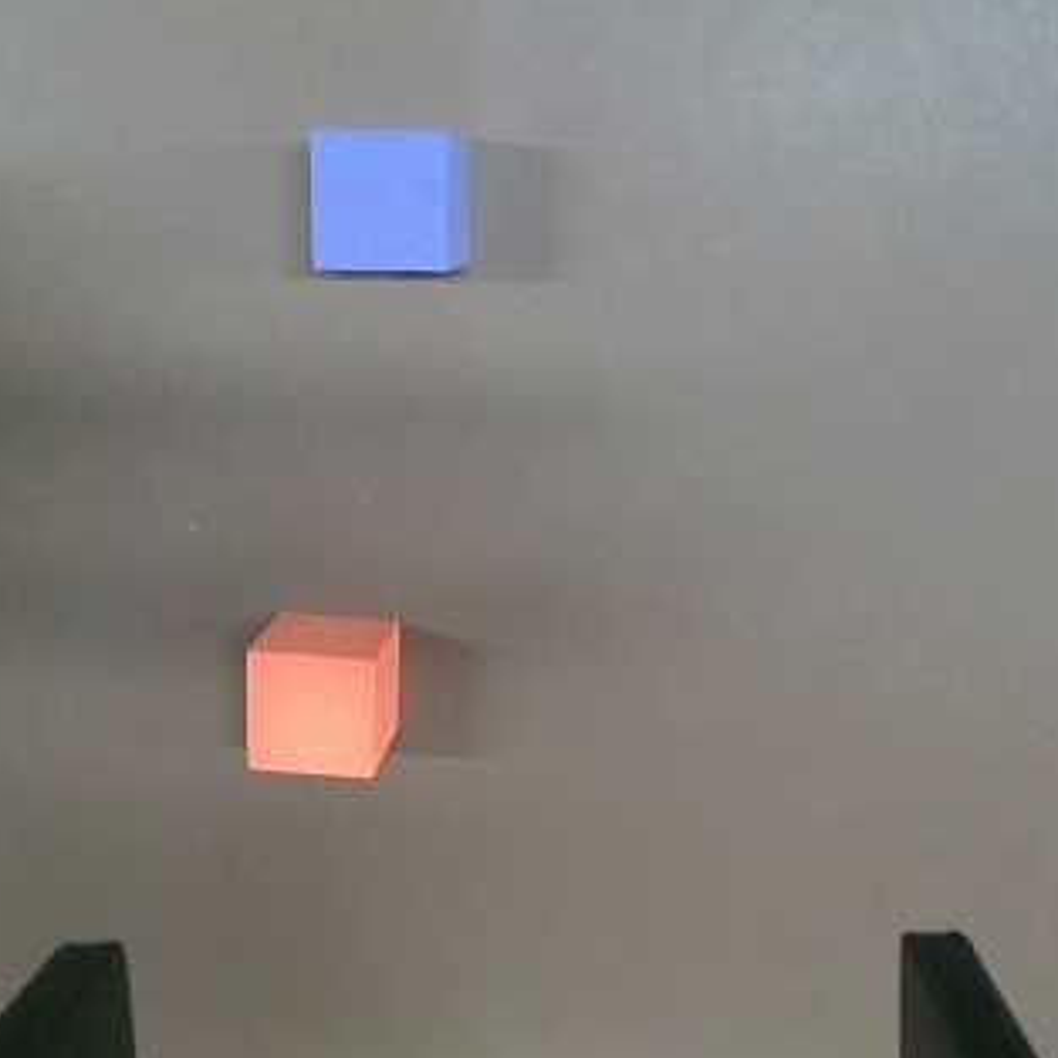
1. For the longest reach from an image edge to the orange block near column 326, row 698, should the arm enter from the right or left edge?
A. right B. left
A
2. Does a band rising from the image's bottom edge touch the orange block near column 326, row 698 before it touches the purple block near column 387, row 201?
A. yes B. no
A
